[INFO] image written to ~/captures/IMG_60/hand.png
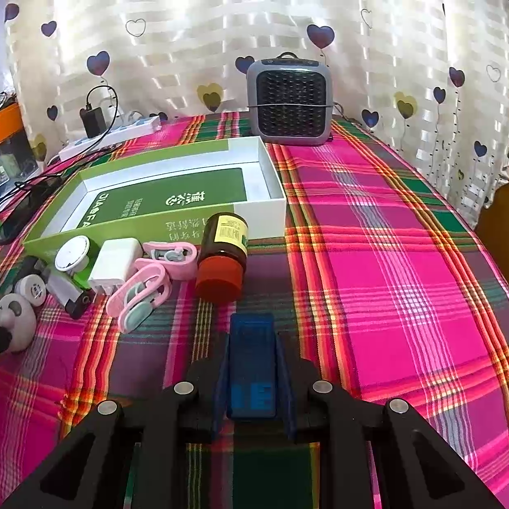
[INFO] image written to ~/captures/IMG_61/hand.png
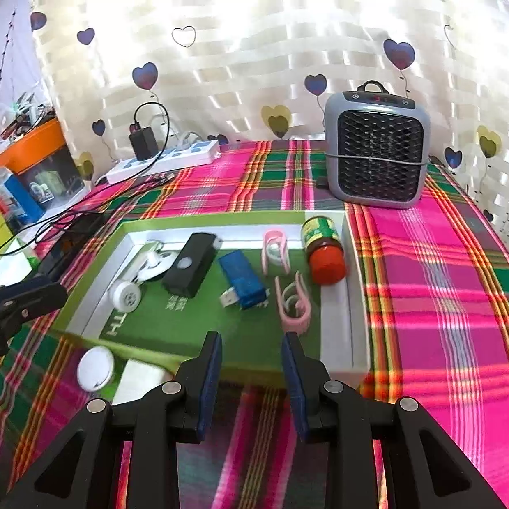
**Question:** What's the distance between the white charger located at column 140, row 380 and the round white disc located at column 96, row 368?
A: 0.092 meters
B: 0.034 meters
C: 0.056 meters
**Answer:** B: 0.034 meters

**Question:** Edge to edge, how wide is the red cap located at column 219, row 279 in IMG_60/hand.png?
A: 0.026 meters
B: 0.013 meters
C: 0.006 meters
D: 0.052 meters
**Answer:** A: 0.026 meters

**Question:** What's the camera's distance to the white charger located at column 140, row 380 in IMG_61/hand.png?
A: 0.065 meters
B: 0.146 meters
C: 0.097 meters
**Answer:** B: 0.146 meters

